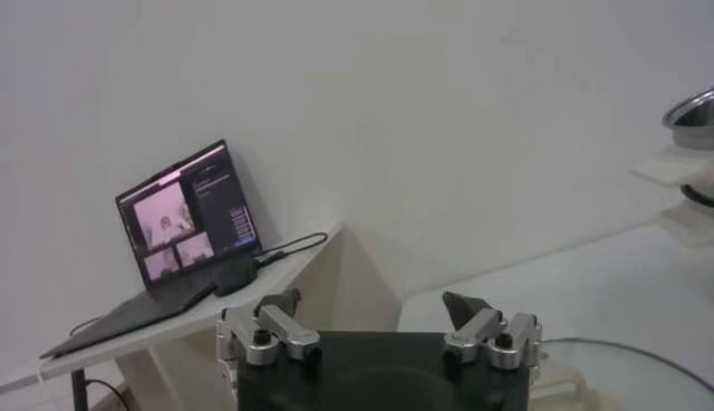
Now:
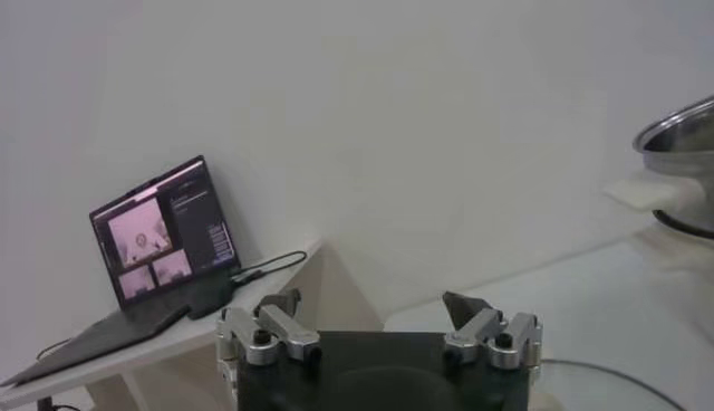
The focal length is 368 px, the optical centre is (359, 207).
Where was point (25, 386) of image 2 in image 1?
[61, 359]
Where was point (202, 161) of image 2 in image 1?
[223, 145]
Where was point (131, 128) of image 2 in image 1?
[154, 114]
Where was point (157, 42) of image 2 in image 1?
[179, 28]
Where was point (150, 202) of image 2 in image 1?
[173, 186]
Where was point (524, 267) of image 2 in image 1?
[544, 250]
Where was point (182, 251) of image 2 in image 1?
[204, 234]
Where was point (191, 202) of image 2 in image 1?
[213, 186]
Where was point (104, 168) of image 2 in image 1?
[128, 152]
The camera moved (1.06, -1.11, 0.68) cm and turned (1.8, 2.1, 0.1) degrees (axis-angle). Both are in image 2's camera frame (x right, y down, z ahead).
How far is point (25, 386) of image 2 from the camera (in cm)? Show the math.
In image 1: (61, 359)
Lens distortion: small
Corrected for the turn = (61, 359) rotated by (-1.8, -2.1, -0.1) degrees = (34, 378)
Parallax in x = 34 - 25 = 9 px, too small to triangulate
Estimated depth ≈ 62.3 cm
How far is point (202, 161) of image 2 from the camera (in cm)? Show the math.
In image 1: (223, 145)
Lens distortion: small
Corrected for the turn = (223, 145) rotated by (-1.8, -2.1, -0.1) degrees = (208, 156)
Parallax in x = 208 - 202 = 6 px, too small to triangulate
Estimated depth ≈ 79.9 cm
